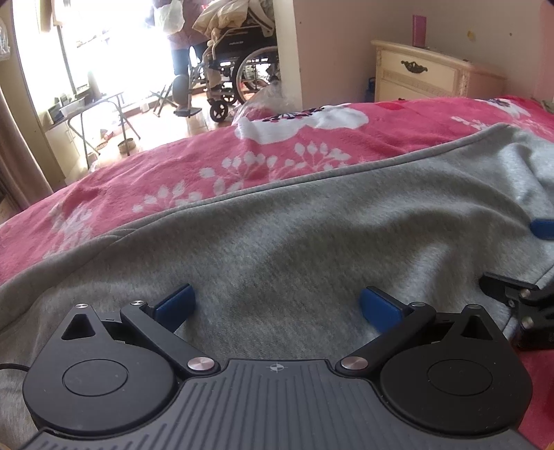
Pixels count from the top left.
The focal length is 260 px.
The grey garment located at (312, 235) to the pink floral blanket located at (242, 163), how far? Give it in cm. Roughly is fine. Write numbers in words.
Twelve centimetres.
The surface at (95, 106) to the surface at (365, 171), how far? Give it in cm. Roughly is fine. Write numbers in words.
One hundred sixty-eight centimetres.
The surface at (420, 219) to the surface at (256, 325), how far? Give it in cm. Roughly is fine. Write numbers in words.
Fourteen centimetres.
